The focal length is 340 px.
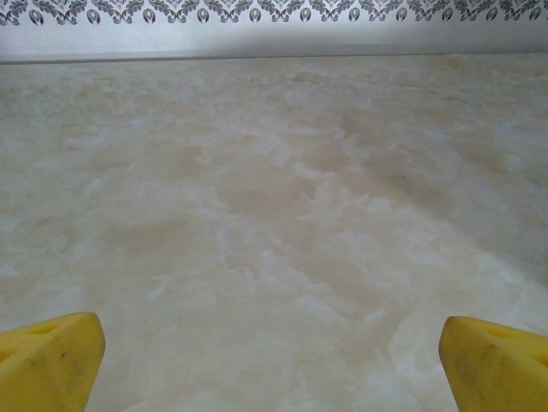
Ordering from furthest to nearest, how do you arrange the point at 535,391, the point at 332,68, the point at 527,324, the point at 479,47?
the point at 479,47, the point at 332,68, the point at 527,324, the point at 535,391

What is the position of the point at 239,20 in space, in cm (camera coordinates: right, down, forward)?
(-4.0, -21.6, 39.4)

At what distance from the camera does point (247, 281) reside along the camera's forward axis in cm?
19.3

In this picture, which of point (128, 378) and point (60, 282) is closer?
point (128, 378)

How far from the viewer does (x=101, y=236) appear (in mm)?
212

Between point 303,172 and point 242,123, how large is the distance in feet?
0.28

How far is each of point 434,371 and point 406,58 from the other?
14.98 inches

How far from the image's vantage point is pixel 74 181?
246mm

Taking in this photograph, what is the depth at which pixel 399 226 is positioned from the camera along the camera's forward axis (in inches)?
8.91

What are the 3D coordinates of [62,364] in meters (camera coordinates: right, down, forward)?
(-0.049, 0.037, 0.077)

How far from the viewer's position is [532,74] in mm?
403

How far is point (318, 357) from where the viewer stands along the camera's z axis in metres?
0.17

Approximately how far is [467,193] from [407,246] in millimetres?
79

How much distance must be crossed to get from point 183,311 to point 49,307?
0.235 feet

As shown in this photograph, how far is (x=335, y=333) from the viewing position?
0.17 m

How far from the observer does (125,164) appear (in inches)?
10.31

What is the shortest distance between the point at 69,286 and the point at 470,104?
38.5 cm

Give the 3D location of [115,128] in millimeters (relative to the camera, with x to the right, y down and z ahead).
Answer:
(-140, -68, 296)

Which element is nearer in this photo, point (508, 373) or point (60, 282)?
point (508, 373)

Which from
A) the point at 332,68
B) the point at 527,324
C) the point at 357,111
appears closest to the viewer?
the point at 527,324

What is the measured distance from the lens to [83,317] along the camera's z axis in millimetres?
86

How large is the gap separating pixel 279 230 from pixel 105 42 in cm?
33.3

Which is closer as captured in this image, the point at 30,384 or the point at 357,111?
the point at 30,384
